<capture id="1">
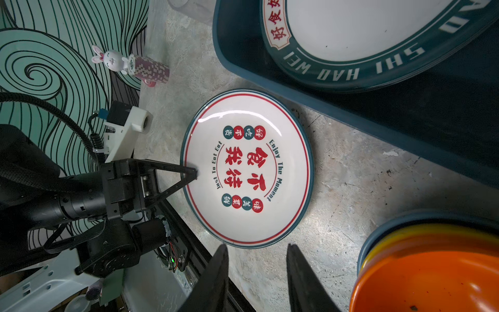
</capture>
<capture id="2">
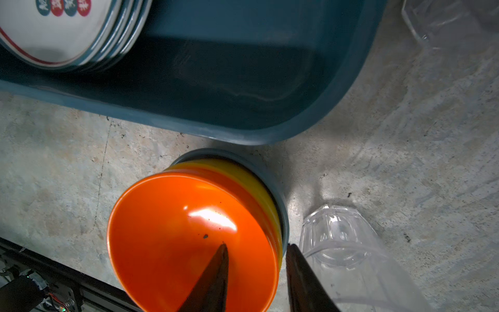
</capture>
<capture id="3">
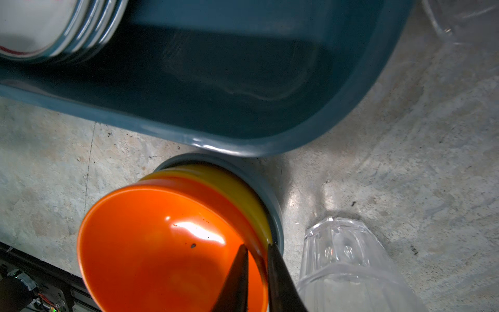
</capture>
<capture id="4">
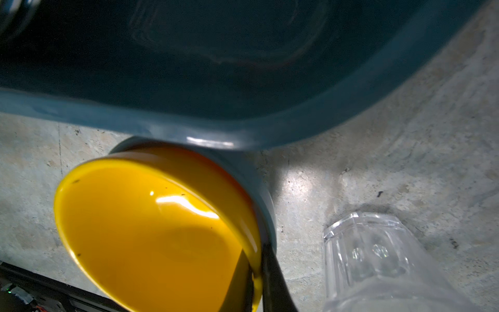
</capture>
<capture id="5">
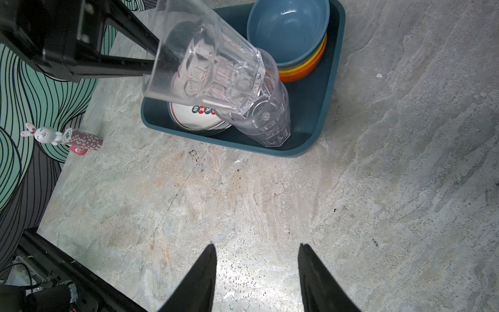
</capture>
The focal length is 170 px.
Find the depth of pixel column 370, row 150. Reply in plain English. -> Measured from the camera, pixel column 370, row 150 is 261 mm away.
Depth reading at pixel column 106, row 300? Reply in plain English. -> Pixel column 106, row 300 lies at roughly 357 mm from the camera.
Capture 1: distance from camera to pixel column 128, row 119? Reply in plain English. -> Relative to the camera, pixel column 128, row 119 sits at a depth of 245 mm.
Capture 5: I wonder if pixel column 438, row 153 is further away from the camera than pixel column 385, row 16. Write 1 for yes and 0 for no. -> 0
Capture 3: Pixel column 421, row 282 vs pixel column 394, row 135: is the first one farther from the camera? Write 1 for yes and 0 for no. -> 1
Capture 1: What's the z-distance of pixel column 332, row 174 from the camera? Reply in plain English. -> The distance between the camera and pixel column 332, row 174 comes out to 197 mm.
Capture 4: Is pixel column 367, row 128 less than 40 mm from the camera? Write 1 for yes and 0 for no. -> 0
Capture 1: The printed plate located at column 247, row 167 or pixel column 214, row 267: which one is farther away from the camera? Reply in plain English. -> Measured from the camera, the farther of the printed plate located at column 247, row 167 and pixel column 214, row 267 is the printed plate located at column 247, row 167.
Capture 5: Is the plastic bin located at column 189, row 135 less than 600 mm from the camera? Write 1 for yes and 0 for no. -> 1
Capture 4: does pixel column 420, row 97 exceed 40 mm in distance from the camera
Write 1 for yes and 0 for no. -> 1
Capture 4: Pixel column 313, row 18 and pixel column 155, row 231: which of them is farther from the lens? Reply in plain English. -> Comparing pixel column 313, row 18 with pixel column 155, row 231, the object at greater depth is pixel column 155, row 231.
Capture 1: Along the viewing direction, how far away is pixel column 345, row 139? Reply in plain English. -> From the lens, pixel column 345, row 139 is about 187 mm away.
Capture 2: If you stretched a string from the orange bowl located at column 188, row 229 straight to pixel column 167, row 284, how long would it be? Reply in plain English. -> The 3D distance between the orange bowl located at column 188, row 229 and pixel column 167, row 284 comes to 40 mm.
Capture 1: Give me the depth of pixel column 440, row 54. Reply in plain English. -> The distance between the lens and pixel column 440, row 54 is 112 mm.
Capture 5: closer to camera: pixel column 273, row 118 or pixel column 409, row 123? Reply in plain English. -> Looking at pixel column 273, row 118 and pixel column 409, row 123, the camera sits closer to pixel column 273, row 118.
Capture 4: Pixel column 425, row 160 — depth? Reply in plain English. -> Measured from the camera, pixel column 425, row 160 is 104 mm away.
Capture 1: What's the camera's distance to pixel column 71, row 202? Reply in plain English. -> The z-distance from the camera to pixel column 71, row 202 is 213 mm.
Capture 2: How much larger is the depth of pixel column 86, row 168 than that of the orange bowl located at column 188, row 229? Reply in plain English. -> Seen from the camera, pixel column 86, row 168 lies further off than the orange bowl located at column 188, row 229 by about 97 mm.
